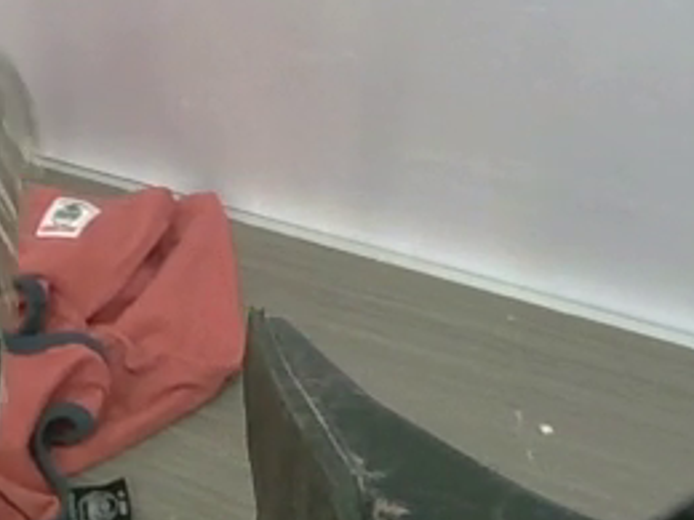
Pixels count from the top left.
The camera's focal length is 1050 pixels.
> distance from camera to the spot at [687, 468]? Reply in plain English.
The camera is 27.2 inches from the spot at [687, 468].
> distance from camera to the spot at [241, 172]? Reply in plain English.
The camera is 33.0 inches from the spot at [241, 172].
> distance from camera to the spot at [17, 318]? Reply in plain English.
The camera is 27.4 inches from the spot at [17, 318].
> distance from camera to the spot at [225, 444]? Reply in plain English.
The camera is 26.8 inches from the spot at [225, 444].
